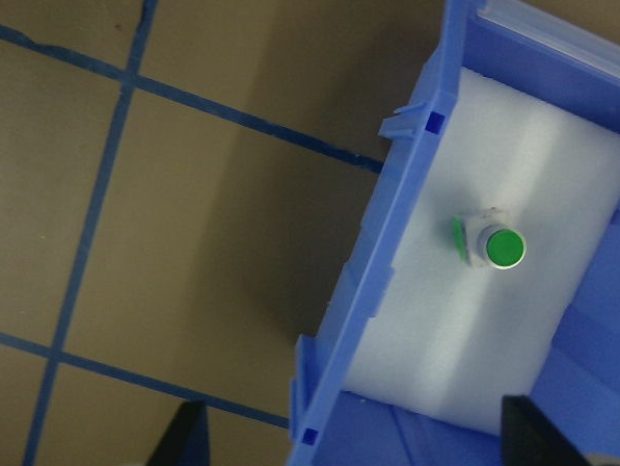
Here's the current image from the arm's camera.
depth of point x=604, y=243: 38.8 centimetres
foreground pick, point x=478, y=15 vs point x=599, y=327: Point x=478, y=15
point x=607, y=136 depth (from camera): 37.8 centimetres
